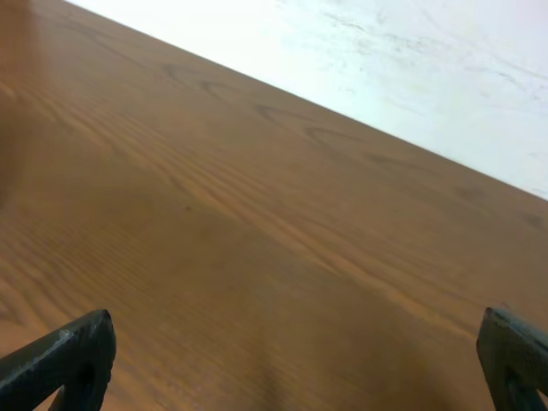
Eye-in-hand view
### Depth-wise, point (49, 107) or point (96, 45): which comes first?
point (49, 107)

### Say the depth of point (448, 363).
28.1 centimeters

### If I'm looking through this camera, how far away is point (292, 74)?
65.0 centimeters

### Depth reading at point (441, 394)?
26.0 centimeters

### From point (292, 74), how far is point (441, 394)?
54.2 centimeters

### Give the depth of point (182, 58) relative to the camera.
69.6 centimeters

### Find the distance between point (397, 243) and the camera.
38.5 centimeters

### How far is point (49, 107) to point (448, 363)?
51.9 centimeters

